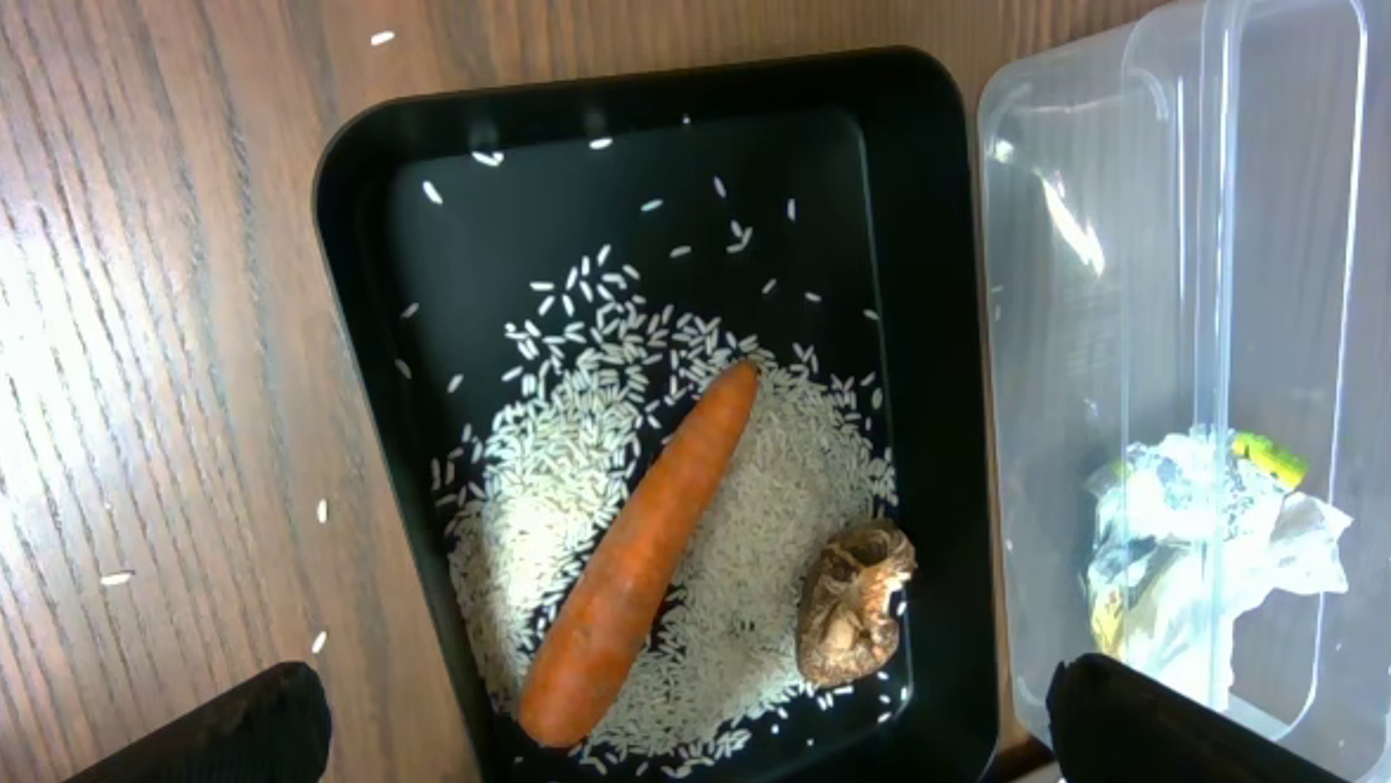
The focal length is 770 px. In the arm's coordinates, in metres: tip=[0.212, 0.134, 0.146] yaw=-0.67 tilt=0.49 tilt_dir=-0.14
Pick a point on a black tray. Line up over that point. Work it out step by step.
Black tray: pixel (831, 131)
Spot straight below the gripper: (472, 438)
Gap right in the image: about 0.121 m
Gap up in the image: about 0.096 m
Image right, in the arm's axes = (cos(yaw), sin(yaw)) = (cos(-0.67), sin(-0.67)) = (0.784, -0.621)
Image up, in the arm's axes = (-sin(yaw), cos(yaw)) = (0.621, 0.784)
Move = gap right * image right + gap up * image up = 0.121 * (0.784, -0.621) + 0.096 * (0.621, 0.784) = (0.154, 0.000) m
Goal = tip + move = (0.212, 0.134) + (0.154, 0.000) = (0.366, 0.134) m
Length of the move = sqrt(0.154^2 + 0.000^2) = 0.154 m
Lined up before moving (within 0.02 m)? 0.154 >= 0.02, so no
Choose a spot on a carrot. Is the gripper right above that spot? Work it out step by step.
Carrot: pixel (594, 642)
Spot straight below the gripper: (472, 438)
Gap right in the image: about 0.029 m
Gap up in the image: about -0.061 m
Image right, in the arm's axes = (cos(yaw), sin(yaw)) = (cos(-0.67), sin(-0.67)) = (0.784, -0.621)
Image up, in the arm's axes = (-sin(yaw), cos(yaw)) = (0.621, 0.784)
Move = gap right * image right + gap up * image up = 0.029 * (0.784, -0.621) + (-0.061) * (0.621, 0.784) = (-0.015, -0.066) m
Goal = tip + move = (0.212, 0.134) + (-0.015, -0.066) = (0.197, 0.068) m
Length of the move = sqrt((-0.015)^2 + (-0.066)^2) = 0.068 m
Lined up (within 0.02 m)? 0.068 >= 0.02, so no
